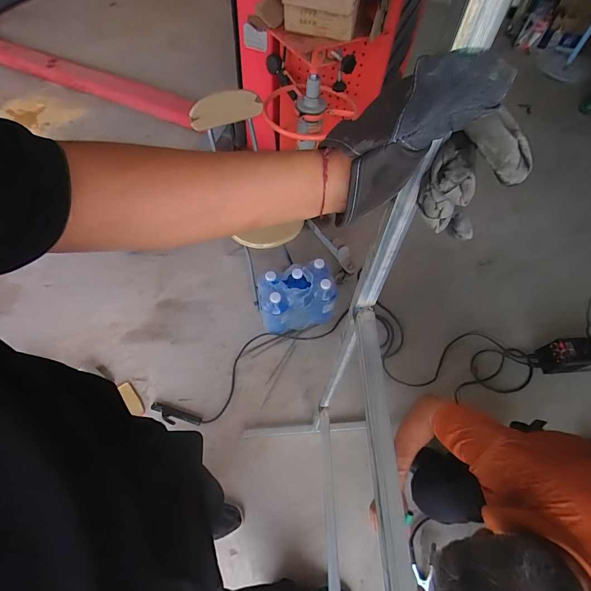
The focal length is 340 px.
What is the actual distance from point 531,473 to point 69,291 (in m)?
1.728

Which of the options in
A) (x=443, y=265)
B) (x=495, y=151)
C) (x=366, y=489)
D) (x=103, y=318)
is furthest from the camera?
(x=443, y=265)

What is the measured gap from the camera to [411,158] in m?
0.242

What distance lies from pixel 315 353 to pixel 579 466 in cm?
87.4

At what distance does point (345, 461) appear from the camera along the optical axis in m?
1.220

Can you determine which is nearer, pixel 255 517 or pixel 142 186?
pixel 142 186

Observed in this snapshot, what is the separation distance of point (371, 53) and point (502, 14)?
4.199ft

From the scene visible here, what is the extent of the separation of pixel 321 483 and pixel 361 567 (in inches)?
10.27

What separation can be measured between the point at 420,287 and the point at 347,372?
639 mm

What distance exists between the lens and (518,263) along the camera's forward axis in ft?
5.432

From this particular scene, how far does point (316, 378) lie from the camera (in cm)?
134.8

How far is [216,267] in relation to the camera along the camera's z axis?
1613 mm

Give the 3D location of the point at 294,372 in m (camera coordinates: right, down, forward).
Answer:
(-0.006, 0.305, 1.362)

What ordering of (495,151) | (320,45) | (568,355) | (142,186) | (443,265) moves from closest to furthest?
1. (495,151)
2. (142,186)
3. (320,45)
4. (568,355)
5. (443,265)

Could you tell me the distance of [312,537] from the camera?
107.0 centimetres

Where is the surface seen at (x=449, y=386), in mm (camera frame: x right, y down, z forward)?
(589, 349, 1313)

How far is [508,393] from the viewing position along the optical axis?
1329 millimetres

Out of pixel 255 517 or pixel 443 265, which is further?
pixel 443 265

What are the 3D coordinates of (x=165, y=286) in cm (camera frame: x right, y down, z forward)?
(-58.9, -4.2, 155.0)

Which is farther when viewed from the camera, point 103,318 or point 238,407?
point 103,318

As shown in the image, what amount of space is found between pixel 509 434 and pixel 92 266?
1681 millimetres

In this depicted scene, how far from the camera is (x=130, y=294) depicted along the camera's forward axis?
1564 millimetres

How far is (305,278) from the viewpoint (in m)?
1.292
